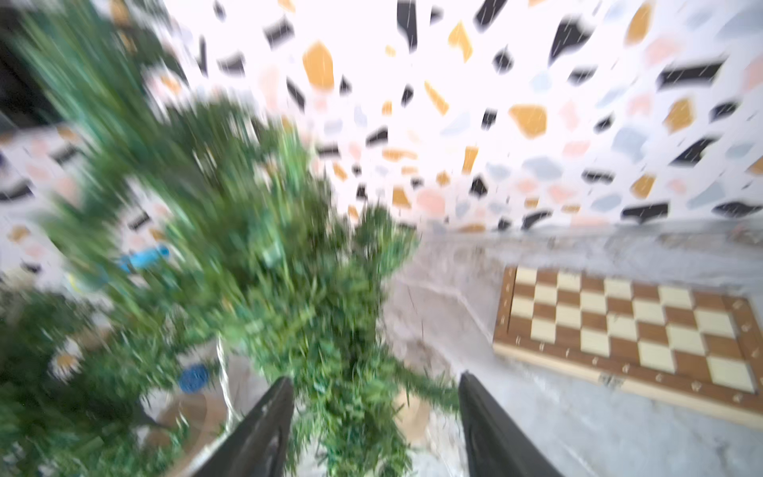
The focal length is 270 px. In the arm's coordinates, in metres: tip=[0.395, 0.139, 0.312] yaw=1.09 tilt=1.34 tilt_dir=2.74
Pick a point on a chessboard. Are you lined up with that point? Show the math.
Chessboard: pixel (669, 343)
Spot straight below the gripper: below the picture
Error right in the picture ~ 0.241 m
Error up in the picture ~ 0.112 m
Picture right, in the arm's axes = (cos(yaw), sin(yaw)) = (cos(1.09), sin(1.09)) = (0.462, 0.887)
Picture up, in the arm's axes = (-sin(yaw), cos(yaw)) = (-0.887, 0.462)
Move = error right * picture right + error up * picture up = 0.241 * (0.462, 0.887) + 0.112 * (-0.887, 0.462) = (0.012, 0.266) m
Goal = tip + move = (0.395, 0.139) + (0.012, 0.266) = (0.407, 0.405) m
Length of the move = sqrt(0.012**2 + 0.266**2) = 0.266 m
Lined up (within 0.02 m)? 0.266 >= 0.02, so no
